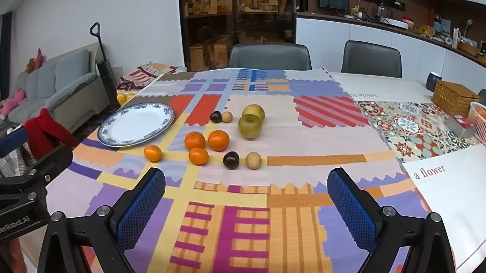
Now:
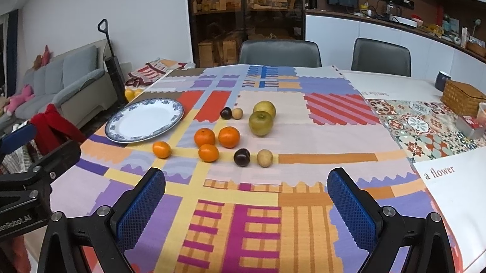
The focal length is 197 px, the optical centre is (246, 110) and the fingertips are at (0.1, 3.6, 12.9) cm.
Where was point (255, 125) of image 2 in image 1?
[244, 128]
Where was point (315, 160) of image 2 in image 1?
[303, 162]
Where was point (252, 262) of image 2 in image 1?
[242, 262]
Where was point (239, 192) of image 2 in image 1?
[229, 194]
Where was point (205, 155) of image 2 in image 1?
[195, 158]
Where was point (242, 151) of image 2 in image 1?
[231, 154]
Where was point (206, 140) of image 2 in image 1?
[196, 143]
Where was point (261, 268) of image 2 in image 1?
[251, 268]
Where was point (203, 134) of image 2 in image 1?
[193, 137]
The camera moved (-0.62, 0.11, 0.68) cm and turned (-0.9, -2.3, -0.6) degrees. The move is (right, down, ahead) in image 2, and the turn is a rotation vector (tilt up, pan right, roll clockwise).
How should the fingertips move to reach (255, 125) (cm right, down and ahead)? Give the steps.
In image 1: (244, 128)
Lens distortion: small
Without the rotation = (244, 128) rotated by (0.9, 2.3, 0.6) degrees = (252, 125)
Shift in x = 252 − 255 = -3 px, too small to triangulate
Estimated depth ≈ 37.4 cm
Right of the camera = (x − centre x) × depth / focal length = (255 − 246) × 37.4 / 197 = 1.7 cm
Down from the camera = (y − centre y) × depth / focal length = (125 − 110) × 37.4 / 197 = 2.8 cm
From the fingertips = (right, down, depth) − fingertips = (1.7, 2.8, 37.4) − (0.1, 3.6, 12.9) = (1.6, -0.8, 24.5) cm
Would closing now pinch that exact spot? no
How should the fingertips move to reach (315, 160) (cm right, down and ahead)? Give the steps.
In image 1: (303, 162)
Lens distortion: small
Without the rotation = (303, 162) rotated by (0.9, 2.3, 0.6) degrees = (311, 160)
Shift in x = 311 − 315 = -4 px, too small to triangulate
Estimated depth ≈ 32.4 cm
Right of the camera ≈ 12.0 cm
Down from the camera ≈ 8.7 cm
From the fingertips = (right, down, depth) − fingertips = (12.0, 8.7, 32.4) − (0.1, 3.6, 12.9) = (11.9, 5.1, 19.5) cm
Would closing now pinch that exact spot? no
